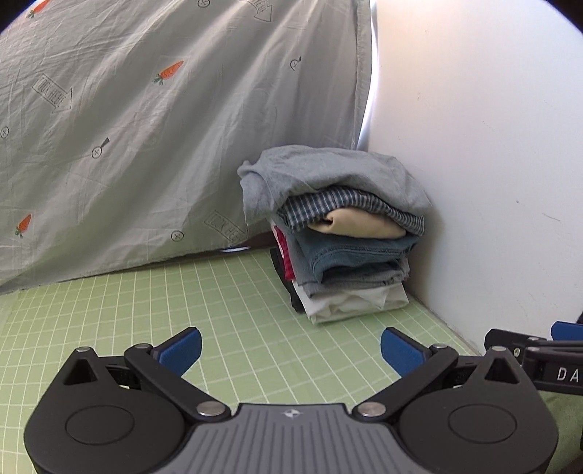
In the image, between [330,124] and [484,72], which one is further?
[330,124]

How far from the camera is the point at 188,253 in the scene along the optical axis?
63.1 centimetres

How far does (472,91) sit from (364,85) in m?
0.299

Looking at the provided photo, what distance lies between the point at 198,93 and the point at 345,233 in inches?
16.70

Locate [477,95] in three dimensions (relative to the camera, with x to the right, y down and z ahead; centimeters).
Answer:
(34.9, -31.6, 34.1)

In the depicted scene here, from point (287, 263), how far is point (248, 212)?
0.517ft

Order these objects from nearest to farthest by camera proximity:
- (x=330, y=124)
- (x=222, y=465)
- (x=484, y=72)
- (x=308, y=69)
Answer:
1. (x=222, y=465)
2. (x=484, y=72)
3. (x=308, y=69)
4. (x=330, y=124)

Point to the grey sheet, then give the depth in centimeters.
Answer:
(146, 146), 48.3 centimeters

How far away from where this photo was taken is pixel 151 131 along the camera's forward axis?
18.50 inches

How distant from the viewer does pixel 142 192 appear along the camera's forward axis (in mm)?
540

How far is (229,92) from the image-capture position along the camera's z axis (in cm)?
49.4

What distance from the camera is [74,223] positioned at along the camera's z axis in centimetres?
48.3

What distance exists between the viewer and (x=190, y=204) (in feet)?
1.871

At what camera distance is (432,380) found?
6.9 cm

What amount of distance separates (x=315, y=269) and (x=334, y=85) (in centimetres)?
46.5

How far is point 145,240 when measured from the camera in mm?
576

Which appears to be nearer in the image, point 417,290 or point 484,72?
point 484,72

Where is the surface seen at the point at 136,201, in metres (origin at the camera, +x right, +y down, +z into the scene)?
(-0.354, -0.146, 0.545)
